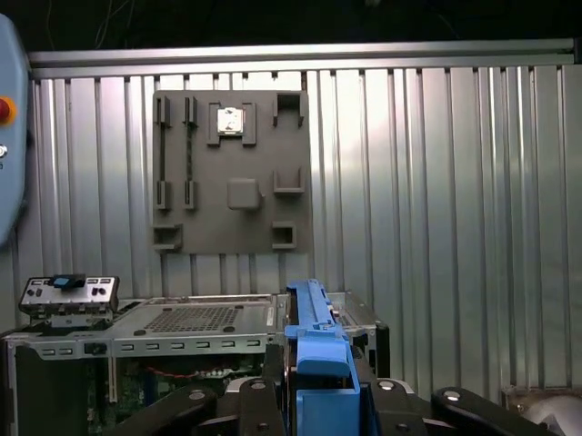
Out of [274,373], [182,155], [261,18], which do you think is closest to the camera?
[274,373]

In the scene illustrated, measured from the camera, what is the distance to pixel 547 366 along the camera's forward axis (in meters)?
0.499

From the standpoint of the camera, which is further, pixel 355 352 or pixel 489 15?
pixel 489 15

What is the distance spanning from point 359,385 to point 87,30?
163.0cm

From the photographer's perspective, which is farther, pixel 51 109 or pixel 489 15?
pixel 489 15

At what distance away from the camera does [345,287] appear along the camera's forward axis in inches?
19.29

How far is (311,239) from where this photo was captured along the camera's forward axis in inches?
19.29

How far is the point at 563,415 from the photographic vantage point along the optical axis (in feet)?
1.519

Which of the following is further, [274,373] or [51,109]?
[51,109]

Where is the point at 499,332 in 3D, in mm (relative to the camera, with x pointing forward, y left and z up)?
(497, -291, -154)

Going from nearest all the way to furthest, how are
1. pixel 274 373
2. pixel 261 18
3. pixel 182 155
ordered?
pixel 274 373 < pixel 182 155 < pixel 261 18

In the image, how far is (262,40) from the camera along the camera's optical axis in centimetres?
130.3

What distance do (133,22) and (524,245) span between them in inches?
56.75

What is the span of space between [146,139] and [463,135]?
0.432m

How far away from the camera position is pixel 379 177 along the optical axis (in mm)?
491

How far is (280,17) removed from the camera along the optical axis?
129.9cm

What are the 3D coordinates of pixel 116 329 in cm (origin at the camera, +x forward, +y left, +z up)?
(34.0, 16.6, -10.2)

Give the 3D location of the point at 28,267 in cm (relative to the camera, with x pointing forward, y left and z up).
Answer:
(47.6, 35.1, -6.0)

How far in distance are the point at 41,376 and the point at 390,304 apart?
412mm

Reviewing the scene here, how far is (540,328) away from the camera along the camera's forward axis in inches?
19.63

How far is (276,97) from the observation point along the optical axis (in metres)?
0.443

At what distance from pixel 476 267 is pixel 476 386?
0.167 metres

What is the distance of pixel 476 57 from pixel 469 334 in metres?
0.385
